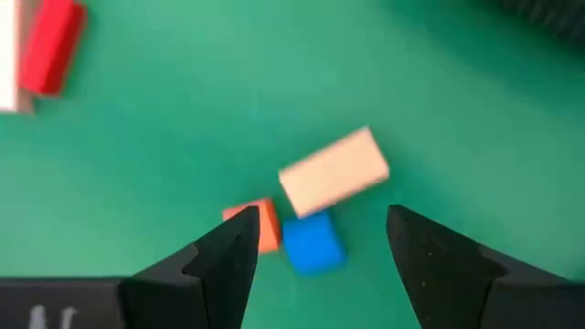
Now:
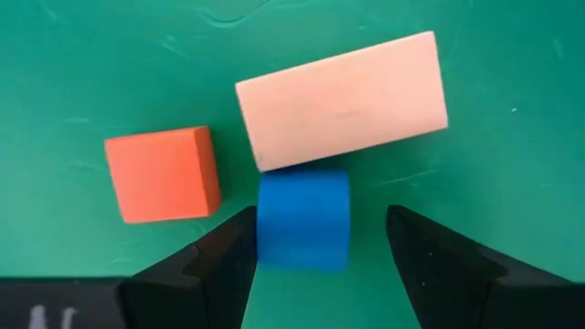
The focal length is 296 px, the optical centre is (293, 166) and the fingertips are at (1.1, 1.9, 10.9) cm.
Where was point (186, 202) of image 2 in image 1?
[265, 240]
